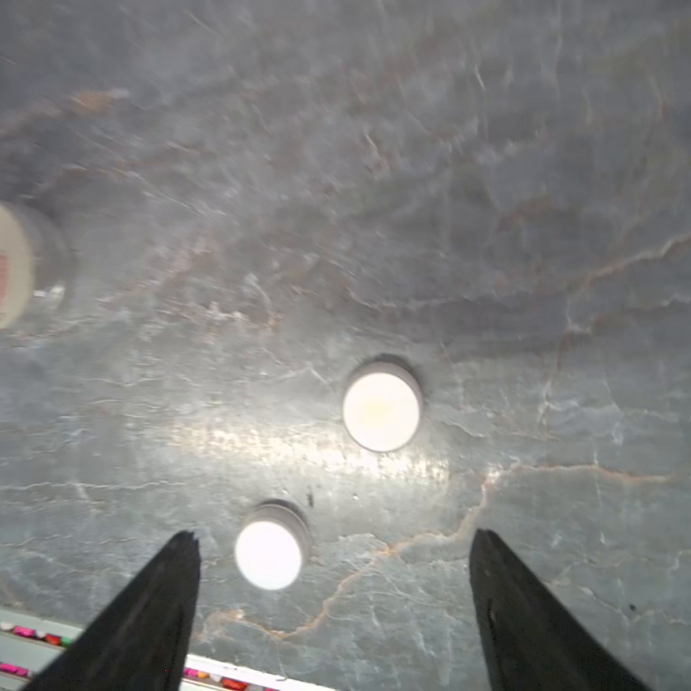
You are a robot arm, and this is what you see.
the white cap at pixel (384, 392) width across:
1.5 in.
